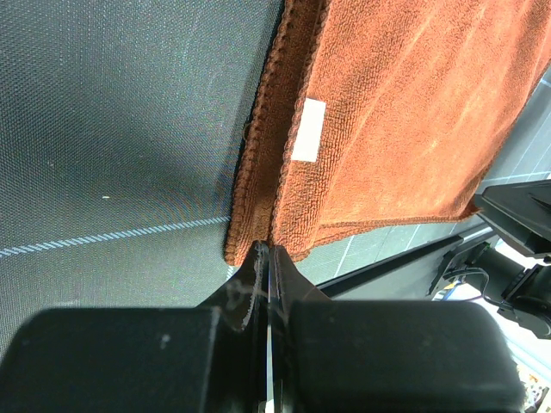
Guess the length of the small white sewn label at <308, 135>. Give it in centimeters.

2.6 centimeters

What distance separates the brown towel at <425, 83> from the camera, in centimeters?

18.3 centimeters

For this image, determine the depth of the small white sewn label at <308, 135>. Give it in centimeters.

14.7 centimeters

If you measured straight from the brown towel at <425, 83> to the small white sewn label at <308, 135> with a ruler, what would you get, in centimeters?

8.5 centimeters

